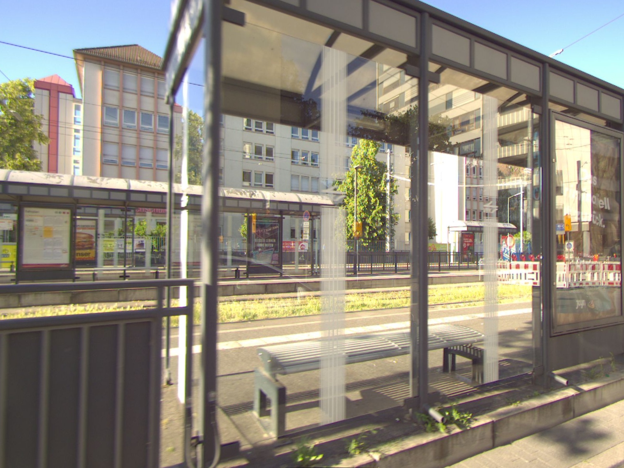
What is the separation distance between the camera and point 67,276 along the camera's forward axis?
39.8 feet

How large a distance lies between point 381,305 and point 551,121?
718 centimetres

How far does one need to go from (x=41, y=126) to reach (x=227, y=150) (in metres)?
19.0

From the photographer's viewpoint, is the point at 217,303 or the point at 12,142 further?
the point at 12,142

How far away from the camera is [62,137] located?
42834 millimetres

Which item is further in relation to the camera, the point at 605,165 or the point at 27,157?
the point at 27,157

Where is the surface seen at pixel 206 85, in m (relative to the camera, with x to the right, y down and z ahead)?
(-0.50, -0.68, 1.87)

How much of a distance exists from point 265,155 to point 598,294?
46727 mm

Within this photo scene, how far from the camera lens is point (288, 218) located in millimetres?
49320

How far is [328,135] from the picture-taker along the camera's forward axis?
220 cm

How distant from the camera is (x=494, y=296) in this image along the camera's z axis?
9.25 feet

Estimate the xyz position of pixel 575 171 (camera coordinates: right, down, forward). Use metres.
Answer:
(2.43, -0.55, 3.43)

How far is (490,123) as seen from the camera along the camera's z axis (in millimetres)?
2843

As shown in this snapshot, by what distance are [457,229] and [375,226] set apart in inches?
737

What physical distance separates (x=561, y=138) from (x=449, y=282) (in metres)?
11.9

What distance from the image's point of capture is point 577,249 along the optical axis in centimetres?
343

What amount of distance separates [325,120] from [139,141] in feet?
126

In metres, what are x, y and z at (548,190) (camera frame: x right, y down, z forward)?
(2.01, -0.35, 3.17)

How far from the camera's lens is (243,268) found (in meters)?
14.8

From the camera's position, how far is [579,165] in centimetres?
345

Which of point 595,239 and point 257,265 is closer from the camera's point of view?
point 595,239

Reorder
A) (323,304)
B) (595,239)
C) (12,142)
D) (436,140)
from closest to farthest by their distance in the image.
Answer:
(595,239)
(436,140)
(323,304)
(12,142)

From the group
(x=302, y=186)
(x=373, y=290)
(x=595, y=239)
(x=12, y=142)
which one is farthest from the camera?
(x=302, y=186)
